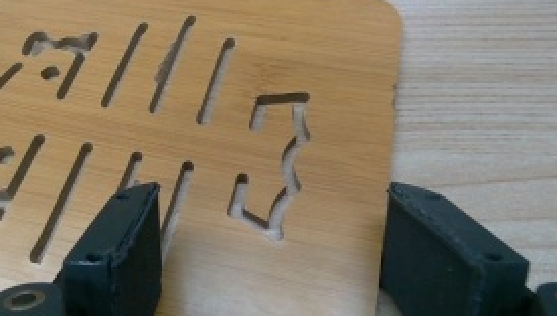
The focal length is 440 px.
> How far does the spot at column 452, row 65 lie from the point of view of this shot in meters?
0.145
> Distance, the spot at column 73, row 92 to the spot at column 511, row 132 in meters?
0.131
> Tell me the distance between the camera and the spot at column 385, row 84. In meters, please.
0.139
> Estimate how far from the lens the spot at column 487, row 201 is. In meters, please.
0.121
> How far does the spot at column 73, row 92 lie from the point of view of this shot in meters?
0.134
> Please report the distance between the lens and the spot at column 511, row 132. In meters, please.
0.133
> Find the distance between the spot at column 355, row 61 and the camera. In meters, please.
0.143
